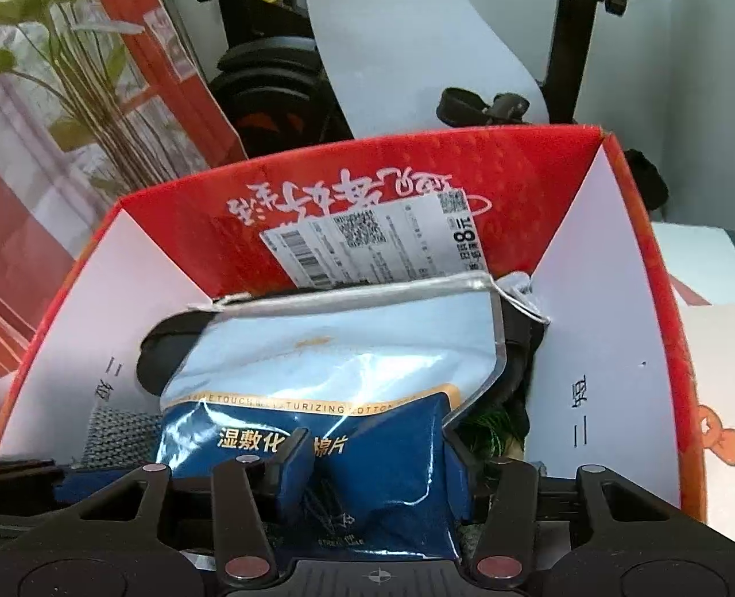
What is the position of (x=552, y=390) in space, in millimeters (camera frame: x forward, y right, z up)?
(180, 84, -41)

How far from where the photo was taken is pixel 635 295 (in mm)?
129

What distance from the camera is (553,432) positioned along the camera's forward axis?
0.167m

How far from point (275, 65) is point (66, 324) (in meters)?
0.677

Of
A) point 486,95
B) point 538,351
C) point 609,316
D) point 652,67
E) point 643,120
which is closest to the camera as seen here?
point 609,316

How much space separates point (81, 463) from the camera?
0.207 meters

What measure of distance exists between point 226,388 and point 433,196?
0.139 m

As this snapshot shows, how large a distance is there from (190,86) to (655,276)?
755 millimetres

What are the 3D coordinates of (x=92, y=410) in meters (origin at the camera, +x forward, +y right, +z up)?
(0.225, -0.175, -0.066)

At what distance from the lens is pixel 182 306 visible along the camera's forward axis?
0.311 m

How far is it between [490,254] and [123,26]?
65.7 centimetres

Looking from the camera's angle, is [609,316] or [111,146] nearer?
[609,316]

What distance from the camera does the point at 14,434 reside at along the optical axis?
17.3cm

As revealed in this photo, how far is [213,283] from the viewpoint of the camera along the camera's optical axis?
319 mm

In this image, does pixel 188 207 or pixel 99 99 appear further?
pixel 99 99

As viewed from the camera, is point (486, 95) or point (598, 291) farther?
point (486, 95)

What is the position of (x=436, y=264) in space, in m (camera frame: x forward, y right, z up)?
(0.256, 0.041, 0.020)

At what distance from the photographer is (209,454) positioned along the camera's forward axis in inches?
5.63

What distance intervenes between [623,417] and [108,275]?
29.9 centimetres

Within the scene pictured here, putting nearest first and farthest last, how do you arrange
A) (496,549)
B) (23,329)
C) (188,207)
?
1. (496,549)
2. (188,207)
3. (23,329)

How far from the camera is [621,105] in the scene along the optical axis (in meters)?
0.839

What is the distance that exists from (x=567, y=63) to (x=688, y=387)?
687mm

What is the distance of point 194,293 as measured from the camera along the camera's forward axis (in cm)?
32.3
